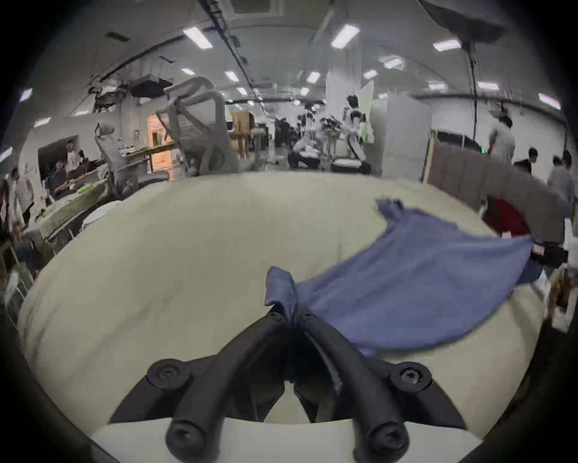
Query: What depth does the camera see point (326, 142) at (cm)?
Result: 340.8 centimetres.
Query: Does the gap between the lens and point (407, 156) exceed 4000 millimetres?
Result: No.
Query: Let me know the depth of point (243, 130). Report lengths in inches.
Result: 61.1 inches.
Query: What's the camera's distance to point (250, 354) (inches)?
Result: 2.5 inches.
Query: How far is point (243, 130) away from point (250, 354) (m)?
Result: 1.922 metres.
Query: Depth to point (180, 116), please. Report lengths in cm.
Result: 63.6 centimetres.
